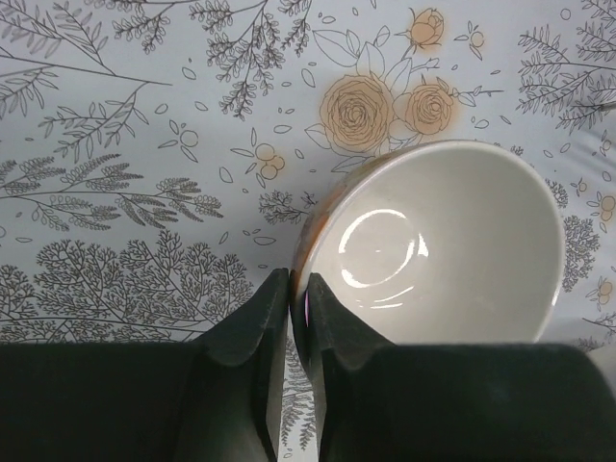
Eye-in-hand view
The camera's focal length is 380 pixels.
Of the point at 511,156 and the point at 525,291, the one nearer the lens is the point at 511,156.
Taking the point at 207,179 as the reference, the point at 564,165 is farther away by 4.0 cm.
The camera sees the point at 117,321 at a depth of 19.2 cm.
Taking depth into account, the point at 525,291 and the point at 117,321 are 19.6 cm apart.
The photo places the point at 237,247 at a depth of 19.6 cm.
